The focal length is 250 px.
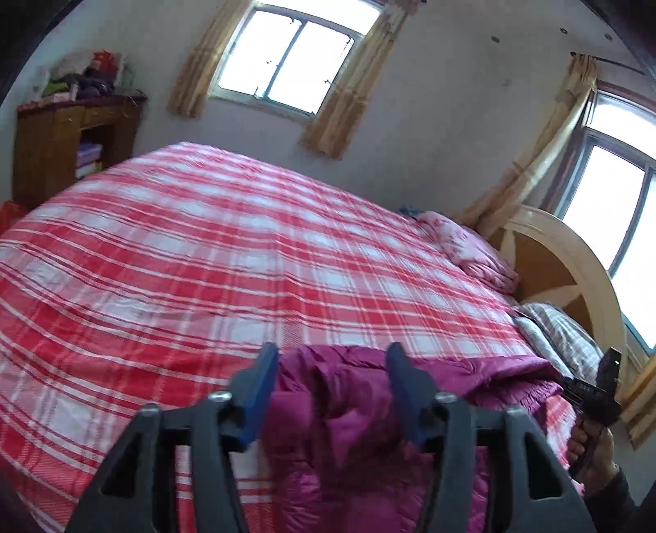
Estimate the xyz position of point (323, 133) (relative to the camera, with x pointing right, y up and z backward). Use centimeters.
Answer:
(-5.9, 115.2, -171.1)

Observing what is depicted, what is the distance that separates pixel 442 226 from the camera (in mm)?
1190

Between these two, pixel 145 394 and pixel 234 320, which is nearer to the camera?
pixel 145 394

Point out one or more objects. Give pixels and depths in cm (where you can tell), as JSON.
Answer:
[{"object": "magenta puffer jacket", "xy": [353, 414]}, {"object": "red-and-white plaid cover", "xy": [205, 267], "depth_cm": 36.6}]

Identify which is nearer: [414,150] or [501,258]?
[501,258]

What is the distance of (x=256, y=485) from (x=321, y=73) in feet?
7.70

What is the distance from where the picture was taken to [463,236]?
112.0 cm

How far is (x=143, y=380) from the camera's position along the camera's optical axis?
0.598 ft

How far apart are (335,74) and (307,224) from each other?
1.77 metres

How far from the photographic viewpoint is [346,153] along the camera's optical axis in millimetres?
1896

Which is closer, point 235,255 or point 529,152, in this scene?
point 235,255

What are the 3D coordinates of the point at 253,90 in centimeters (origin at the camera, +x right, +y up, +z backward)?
(-62.4, 155.8, -154.0)

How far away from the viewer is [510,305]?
959 mm

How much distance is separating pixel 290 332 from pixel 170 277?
0.632 feet

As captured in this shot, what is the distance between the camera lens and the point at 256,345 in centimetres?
29.4

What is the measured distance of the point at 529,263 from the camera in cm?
107.4

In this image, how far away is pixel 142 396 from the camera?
170mm

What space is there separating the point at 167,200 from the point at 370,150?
1.85 m
